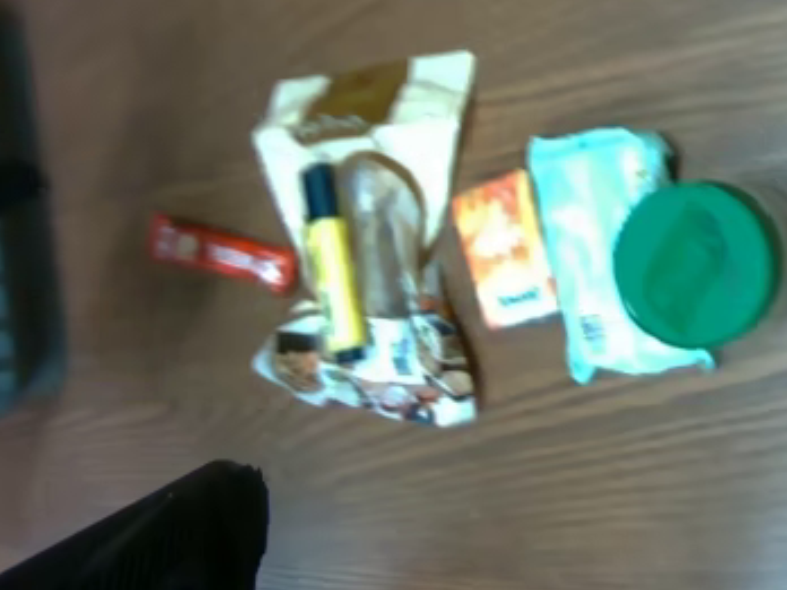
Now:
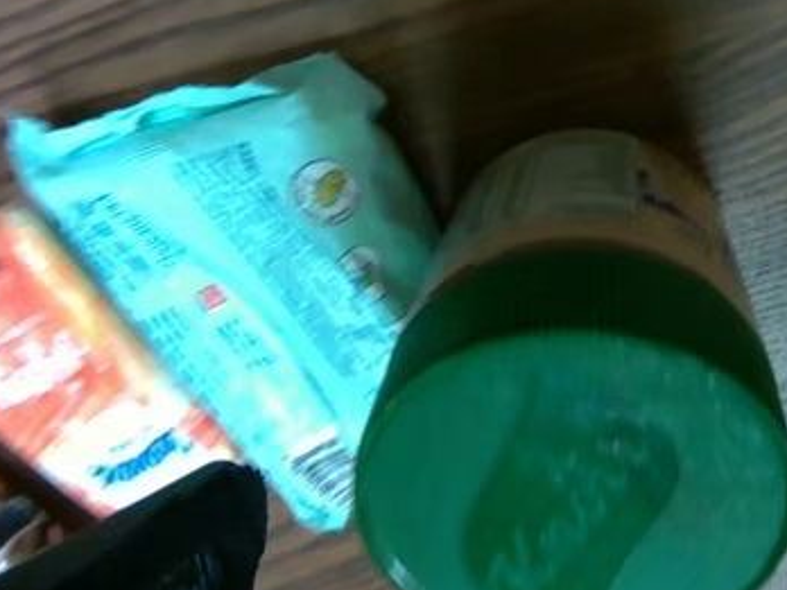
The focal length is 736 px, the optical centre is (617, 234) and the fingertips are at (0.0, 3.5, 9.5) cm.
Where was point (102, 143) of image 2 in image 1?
[563, 149]
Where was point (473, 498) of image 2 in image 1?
[653, 257]
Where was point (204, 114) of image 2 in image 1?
[603, 141]
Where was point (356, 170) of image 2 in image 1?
[653, 174]
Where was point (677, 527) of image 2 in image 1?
[723, 283]
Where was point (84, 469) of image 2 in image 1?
[496, 297]
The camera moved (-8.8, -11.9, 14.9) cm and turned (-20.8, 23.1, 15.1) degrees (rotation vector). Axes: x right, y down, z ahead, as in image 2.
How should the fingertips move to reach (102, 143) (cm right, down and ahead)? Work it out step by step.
Match in image 1: (563, 149)
Lens distortion: small
Corrected for the turn = (563, 149) rotated by (20.8, -23.1, -15.1) degrees = (139, -112)
Disparity in y = -112 − 143 = -255 px
Pixels from centre = -112 − 234 = -346 px
Depth = (focal length × move down − pixels from centre × move ahead) ÷ disparity = (736 × (-11.9) − (-346) × 14.9) ÷ (-255) = (-8758.4 − (-5155.4)) ÷ (-255) = -3603 ÷ (-255) = 14.1 cm
Right of the camera = (x − centre x) × depth ÷ focal length = (102 − 617) × 14.1 ÷ 736 = -9.9 cm
Down from the camera = (y − centre y) × depth ÷ focal length = (143 − 234) × 14.1 ÷ 736 = -1.7 cm
From the fingertips = (right, down, depth) − fingertips = (-9.9, -1.7, 14.1) − (0.0, 3.5, 9.5) = (-9.9, -5.2, 4.6) cm
Is that point where the fingertips would close? no
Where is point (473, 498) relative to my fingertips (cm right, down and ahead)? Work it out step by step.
Match in image 1: (653, 257)
Lens distortion: small
Corrected for the turn = (653, 257) rotated by (20.8, -23.1, -15.1) degrees = (304, 4)
Disparity in y = 4 − 498 = -494 px
Pixels from centre = 4 − 234 = -230 px
Depth = (focal length × move down − pixels from centre × move ahead) ÷ disparity = (736 × (-11.9) − (-230) × 14.9) ÷ (-494) = (-8758.4 − (-3427)) ÷ (-494) = -5331.4 ÷ (-494) = 10.8 cm
Right of the camera = (x − centre x) × depth ÷ focal length = (473 − 617) × 10.8 ÷ 736 = -2.1 cm
Down from the camera = (y − centre y) × depth ÷ focal length = (498 − 234) × 10.8 ÷ 736 = 3.9 cm
From the fingertips = (right, down, depth) − fingertips = (-2.1, 3.9, 10.8) − (0.0, 3.5, 9.5) = (-2.1, 0.4, 1.3) cm
Is that point where the fingertips would close? maybe
